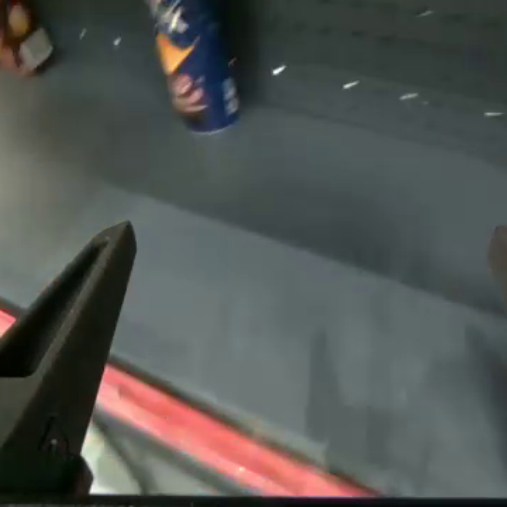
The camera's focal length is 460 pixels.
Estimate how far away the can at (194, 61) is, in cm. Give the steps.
Actual size ≈ 5.5 cm
Opposite edges: (164, 70), (224, 54)
Size in pixels = √((224 - 164)² + (70 - 54)²) = 62 px
Distance from the camera = focal length · actual size / size in pixels = 460 · 5.5 / 62 = 40.8 cm
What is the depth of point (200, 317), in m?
0.358
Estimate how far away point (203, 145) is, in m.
0.463
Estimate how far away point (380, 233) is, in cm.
38.2
